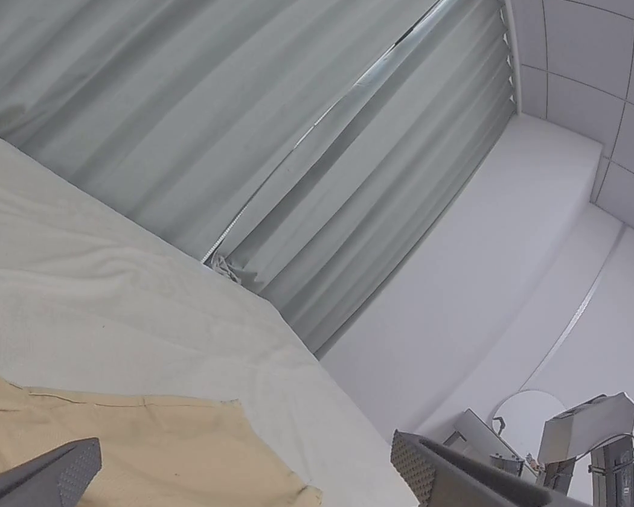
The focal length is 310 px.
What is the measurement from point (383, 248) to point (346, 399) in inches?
43.78

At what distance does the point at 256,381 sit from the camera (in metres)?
0.674

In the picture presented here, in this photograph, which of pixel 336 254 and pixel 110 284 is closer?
pixel 110 284

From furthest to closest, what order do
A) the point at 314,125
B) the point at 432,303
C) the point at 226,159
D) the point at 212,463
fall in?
the point at 432,303, the point at 314,125, the point at 226,159, the point at 212,463

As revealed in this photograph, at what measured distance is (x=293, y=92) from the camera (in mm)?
1199

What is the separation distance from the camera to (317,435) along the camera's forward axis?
2.184ft

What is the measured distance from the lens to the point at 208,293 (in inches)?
38.76

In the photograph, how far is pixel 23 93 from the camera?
58.8 centimetres

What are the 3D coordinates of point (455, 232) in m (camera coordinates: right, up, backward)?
(1.050, 0.166, -2.361)

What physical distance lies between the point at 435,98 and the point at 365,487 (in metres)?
1.873

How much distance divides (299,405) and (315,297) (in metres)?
1.132

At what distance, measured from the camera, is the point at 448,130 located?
6.374ft

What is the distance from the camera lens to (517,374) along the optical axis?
85.58 inches

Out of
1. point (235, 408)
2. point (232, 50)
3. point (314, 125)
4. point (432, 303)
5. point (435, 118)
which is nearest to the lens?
point (235, 408)

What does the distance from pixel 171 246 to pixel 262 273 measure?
1.760ft

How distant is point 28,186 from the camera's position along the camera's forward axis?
0.526 m

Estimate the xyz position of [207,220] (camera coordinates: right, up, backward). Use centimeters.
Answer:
(-44.9, 14.6, -124.8)

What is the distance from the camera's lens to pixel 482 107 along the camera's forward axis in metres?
2.097

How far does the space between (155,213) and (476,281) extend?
214.9 cm

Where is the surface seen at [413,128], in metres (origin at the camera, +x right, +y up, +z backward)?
(0.557, 0.697, -1.738)

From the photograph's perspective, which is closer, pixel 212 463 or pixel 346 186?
pixel 212 463

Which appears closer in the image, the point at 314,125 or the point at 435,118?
the point at 314,125

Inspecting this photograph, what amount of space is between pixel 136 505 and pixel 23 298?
306mm
